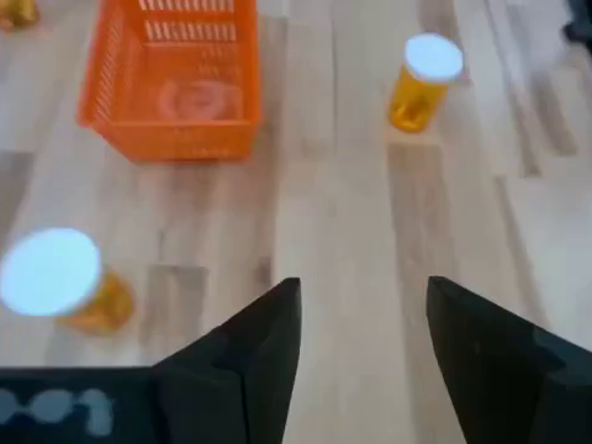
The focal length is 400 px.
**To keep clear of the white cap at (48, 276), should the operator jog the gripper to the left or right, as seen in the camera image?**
Right.

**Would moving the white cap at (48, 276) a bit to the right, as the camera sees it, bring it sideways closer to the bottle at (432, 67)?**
Yes.

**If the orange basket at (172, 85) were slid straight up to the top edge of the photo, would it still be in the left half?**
Yes.

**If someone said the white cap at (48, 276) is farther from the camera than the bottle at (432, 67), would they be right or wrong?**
Wrong.

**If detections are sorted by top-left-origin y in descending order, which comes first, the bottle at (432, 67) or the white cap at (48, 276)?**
The white cap.

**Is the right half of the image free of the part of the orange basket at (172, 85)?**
Yes.

